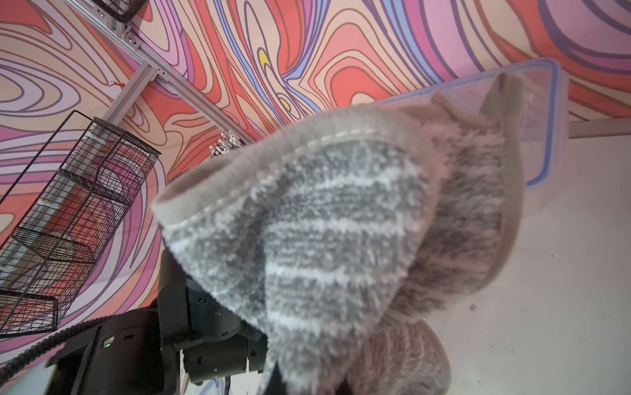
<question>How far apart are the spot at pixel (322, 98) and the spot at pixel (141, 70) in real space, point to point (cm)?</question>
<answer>I get 44.9 cm.</answer>
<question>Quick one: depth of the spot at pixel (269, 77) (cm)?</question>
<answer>It's roughly 46.6 cm from the lens.</answer>
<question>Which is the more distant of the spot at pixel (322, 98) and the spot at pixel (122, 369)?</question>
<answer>Looks like the spot at pixel (322, 98).</answer>
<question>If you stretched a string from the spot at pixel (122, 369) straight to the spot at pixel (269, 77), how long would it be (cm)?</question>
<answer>That's roughly 47.0 cm.</answer>
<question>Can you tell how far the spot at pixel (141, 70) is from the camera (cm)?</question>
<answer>Depth: 53.4 cm.</answer>
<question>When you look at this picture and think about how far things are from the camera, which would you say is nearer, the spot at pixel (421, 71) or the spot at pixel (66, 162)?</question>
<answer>The spot at pixel (421, 71) is nearer the lens.</answer>
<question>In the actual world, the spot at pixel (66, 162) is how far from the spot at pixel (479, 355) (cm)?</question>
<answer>They're about 73.8 cm apart.</answer>
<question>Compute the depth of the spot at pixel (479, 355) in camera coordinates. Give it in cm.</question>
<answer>It's about 22.8 cm away.</answer>
